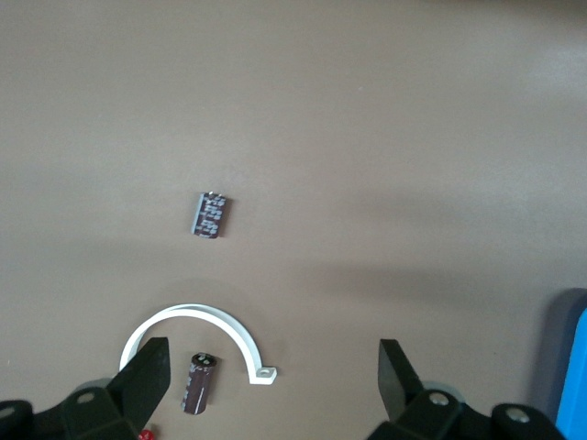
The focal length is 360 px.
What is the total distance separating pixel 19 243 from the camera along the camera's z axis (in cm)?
42.8

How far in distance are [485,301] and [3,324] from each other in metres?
0.58

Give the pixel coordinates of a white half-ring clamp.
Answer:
[217,317]

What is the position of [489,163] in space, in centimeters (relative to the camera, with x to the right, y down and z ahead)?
(21.1, -6.6, 38.7)

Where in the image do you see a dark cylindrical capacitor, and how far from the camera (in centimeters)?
[201, 383], 40.1 centimeters

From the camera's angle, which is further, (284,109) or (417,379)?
(284,109)

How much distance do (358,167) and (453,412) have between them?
32.1cm

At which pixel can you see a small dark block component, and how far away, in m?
(210, 214), 0.385 m

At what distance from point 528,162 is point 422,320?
8.24 inches

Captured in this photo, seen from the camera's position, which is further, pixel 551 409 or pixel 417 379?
pixel 551 409

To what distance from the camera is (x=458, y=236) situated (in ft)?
1.30

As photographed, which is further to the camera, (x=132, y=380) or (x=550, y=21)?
(x=550, y=21)

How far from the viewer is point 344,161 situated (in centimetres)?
39.6

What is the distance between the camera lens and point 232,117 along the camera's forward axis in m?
0.40

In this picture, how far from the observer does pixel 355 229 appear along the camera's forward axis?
402 millimetres

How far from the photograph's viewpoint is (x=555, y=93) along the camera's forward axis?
37.7 centimetres

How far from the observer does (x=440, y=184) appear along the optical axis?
392 millimetres

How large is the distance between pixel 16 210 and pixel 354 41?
0.44m

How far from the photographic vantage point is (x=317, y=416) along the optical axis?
1.388 feet

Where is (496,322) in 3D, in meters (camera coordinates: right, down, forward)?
(0.228, 0.112, 0.401)
